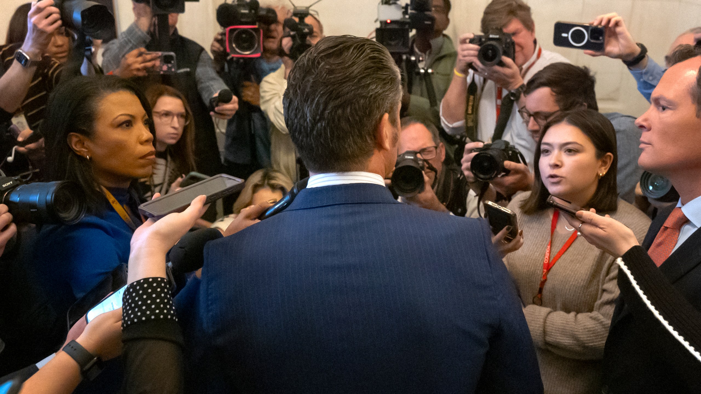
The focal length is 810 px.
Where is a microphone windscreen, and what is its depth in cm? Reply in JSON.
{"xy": [191, 250], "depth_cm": 118.2}
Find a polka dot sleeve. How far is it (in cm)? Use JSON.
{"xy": [147, 301], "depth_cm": 107.6}
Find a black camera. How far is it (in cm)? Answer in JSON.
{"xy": [494, 160], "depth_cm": 183.6}
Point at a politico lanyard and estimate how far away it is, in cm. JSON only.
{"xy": [547, 259], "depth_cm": 162.5}
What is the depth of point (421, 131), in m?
2.116
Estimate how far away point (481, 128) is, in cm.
239.8
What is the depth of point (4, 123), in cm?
201.6
